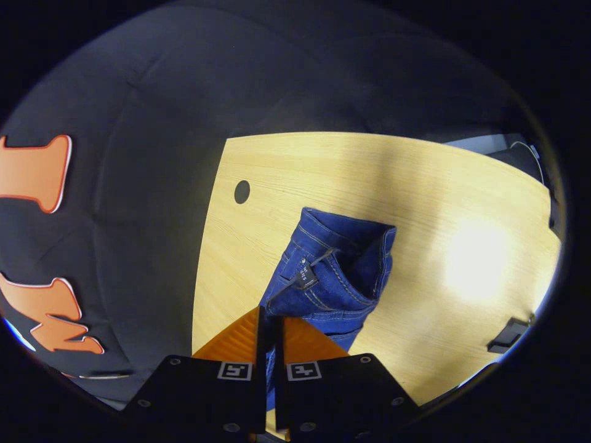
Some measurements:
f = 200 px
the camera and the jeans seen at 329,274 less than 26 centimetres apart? Yep
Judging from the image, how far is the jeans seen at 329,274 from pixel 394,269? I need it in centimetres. 13.1 centimetres
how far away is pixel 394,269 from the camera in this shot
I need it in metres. 0.208 metres
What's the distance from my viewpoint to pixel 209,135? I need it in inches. 17.5 inches
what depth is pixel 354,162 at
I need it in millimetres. 257 millimetres
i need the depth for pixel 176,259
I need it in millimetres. 465 millimetres
